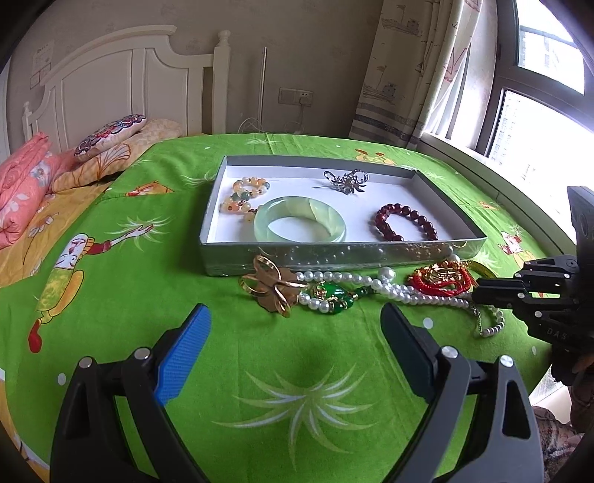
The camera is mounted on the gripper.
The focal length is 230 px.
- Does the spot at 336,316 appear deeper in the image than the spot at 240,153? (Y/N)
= N
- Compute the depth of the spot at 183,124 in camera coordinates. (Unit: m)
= 0.943
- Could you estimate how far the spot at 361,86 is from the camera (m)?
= 1.003
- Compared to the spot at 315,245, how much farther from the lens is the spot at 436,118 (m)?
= 0.507
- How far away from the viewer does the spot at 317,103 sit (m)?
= 1.045
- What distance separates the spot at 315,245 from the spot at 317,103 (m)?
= 1.166
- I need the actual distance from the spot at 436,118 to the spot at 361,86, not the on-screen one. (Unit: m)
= 0.545
